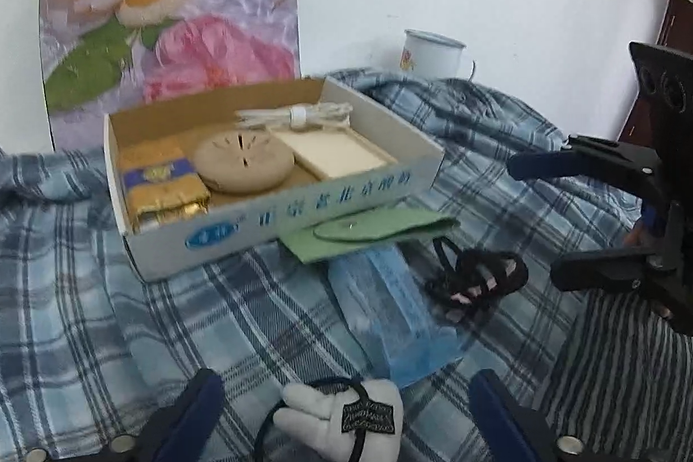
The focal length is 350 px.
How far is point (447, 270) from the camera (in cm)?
21.1
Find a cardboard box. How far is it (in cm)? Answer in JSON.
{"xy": [235, 224], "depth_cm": 18.5}
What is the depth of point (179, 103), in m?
0.267
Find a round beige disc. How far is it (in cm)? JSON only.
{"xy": [241, 160], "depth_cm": 24.4}
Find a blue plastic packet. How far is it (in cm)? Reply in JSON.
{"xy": [379, 297], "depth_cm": 16.5}
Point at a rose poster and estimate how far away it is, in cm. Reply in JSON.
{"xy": [150, 14], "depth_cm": 23.6}
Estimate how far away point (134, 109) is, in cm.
24.1
